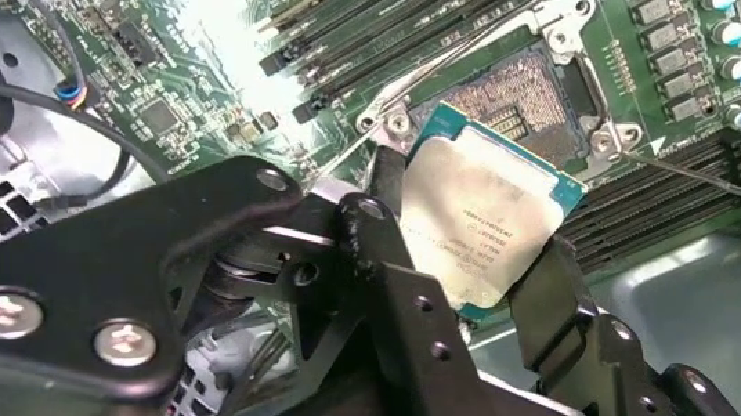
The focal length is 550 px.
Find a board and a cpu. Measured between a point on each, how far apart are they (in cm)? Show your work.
Board: at (170, 44), depth: about 21.4 cm
Cpu: at (485, 217), depth: about 14.4 cm
Gap across the image: about 13.8 cm
Depth gap = 21.4 - 14.4 = 7.0 cm
Total distance = sqrt(gap across the image^2 + depth gap^2) = sqrt(13.8^2 + 7.0^2) = 15.5 cm
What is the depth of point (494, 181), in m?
0.139
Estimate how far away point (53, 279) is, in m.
0.062
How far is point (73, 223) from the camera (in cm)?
7.1
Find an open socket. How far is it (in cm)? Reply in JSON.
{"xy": [523, 93], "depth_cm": 21.9}
